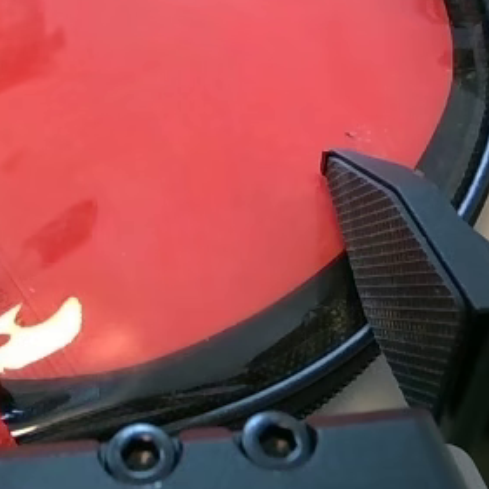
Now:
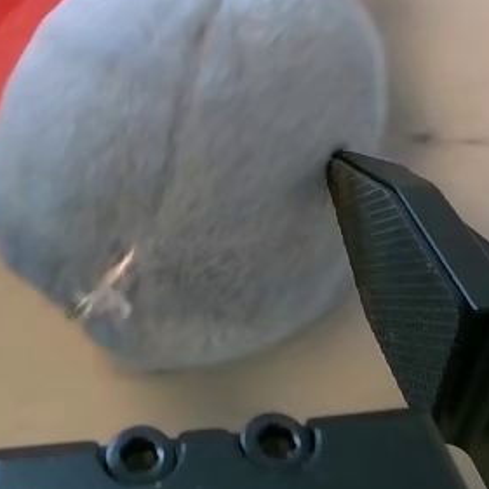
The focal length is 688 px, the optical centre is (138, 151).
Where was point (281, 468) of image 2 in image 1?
on the gripper
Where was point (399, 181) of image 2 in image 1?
on the gripper
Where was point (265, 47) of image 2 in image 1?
out of view
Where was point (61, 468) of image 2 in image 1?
on the gripper
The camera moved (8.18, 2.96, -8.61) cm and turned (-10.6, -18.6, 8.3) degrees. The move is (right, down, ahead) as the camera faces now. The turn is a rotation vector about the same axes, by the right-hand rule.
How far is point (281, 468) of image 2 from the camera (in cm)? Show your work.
Match in image 1: it moves with the camera, so can't triangulate
Estimated depth ≈ 6.2 cm
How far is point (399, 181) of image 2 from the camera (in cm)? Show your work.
Match in image 1: it moves with the camera, so can't triangulate
Estimated depth ≈ 10.8 cm
